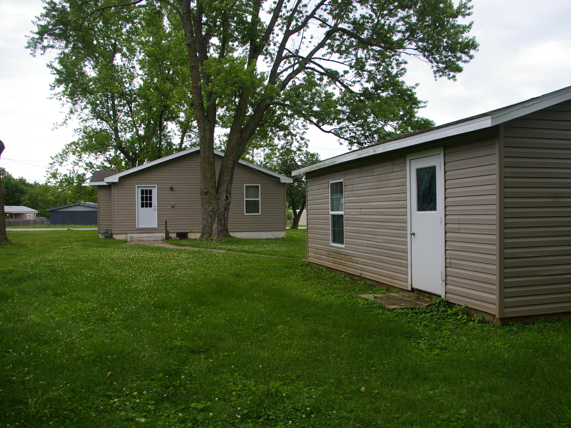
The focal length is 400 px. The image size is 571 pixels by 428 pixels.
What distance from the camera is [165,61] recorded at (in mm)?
29415

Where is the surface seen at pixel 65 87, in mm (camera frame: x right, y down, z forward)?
(-16524, -9557, 30025)

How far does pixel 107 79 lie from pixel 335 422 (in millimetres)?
31828

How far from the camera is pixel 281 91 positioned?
56.1 feet

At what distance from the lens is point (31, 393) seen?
331cm

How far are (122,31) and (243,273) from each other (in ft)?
94.4

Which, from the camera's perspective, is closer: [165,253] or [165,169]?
[165,253]

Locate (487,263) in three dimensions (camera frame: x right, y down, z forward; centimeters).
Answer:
(269, 66, 522)

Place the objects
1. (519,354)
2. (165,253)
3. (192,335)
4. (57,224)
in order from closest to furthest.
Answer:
(519,354), (192,335), (165,253), (57,224)

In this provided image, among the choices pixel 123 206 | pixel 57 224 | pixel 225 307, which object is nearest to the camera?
pixel 225 307

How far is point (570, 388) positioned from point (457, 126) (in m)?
3.39

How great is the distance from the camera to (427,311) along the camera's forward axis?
585 cm

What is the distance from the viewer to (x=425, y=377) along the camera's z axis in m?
3.76

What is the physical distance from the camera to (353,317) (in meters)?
5.63

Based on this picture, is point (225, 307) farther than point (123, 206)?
No

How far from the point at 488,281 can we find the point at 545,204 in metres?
1.34

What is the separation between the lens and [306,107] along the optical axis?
16.6m

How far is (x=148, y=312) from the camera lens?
5.78m

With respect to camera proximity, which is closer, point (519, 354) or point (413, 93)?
point (519, 354)

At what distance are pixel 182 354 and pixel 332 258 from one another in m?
6.10

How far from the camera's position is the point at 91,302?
240 inches

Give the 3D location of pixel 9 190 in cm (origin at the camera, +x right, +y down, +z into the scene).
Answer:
(-5119, -435, 7410)

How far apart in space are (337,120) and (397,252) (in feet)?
36.2
